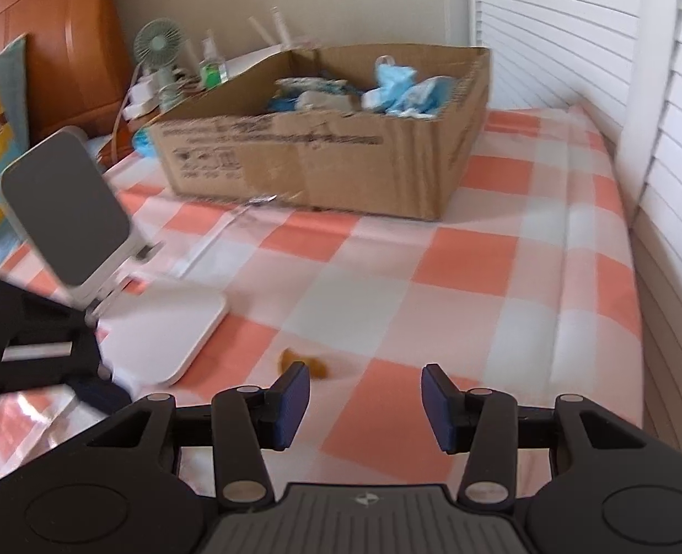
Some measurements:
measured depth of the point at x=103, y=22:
0.694 m
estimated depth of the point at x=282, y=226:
0.299 m
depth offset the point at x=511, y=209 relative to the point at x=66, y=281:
0.083 m
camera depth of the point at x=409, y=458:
0.157 m
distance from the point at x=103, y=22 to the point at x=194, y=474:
0.983 m
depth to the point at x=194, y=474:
0.166 m
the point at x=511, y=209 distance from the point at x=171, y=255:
0.252 m
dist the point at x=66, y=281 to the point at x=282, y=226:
0.159 m
